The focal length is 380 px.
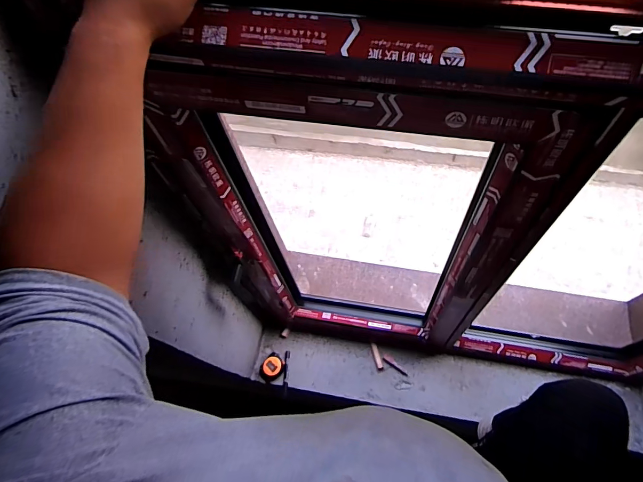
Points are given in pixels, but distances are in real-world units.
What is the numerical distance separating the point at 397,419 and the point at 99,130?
0.47m

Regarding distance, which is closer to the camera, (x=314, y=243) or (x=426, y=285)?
(x=426, y=285)

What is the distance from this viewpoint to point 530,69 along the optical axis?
1.064 feet

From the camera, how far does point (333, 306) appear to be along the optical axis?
50.09 inches

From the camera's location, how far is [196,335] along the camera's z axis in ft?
2.79

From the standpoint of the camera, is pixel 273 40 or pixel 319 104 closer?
pixel 273 40

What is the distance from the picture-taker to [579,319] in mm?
1186

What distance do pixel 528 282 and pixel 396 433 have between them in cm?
244.0

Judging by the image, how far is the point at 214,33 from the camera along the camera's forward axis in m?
0.38

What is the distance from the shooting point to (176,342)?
77.3cm

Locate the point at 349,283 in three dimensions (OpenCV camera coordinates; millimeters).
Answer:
(106, 152, 1343)

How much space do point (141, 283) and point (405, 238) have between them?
2313 millimetres

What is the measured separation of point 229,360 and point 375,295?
20.67 inches

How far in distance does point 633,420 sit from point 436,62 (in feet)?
4.25

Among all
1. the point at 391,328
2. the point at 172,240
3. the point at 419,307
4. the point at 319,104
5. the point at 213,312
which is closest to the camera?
the point at 319,104

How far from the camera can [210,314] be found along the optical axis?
90.4cm

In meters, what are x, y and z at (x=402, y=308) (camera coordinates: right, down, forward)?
(0.286, 0.234, 1.295)

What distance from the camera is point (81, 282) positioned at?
347 millimetres

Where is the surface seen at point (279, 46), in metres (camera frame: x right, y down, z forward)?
(-0.039, -0.187, 0.372)

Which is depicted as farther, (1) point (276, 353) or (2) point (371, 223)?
(2) point (371, 223)

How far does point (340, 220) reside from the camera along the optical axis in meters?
2.97

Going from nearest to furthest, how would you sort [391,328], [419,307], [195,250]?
[195,250] → [391,328] → [419,307]

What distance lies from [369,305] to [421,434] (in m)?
0.83
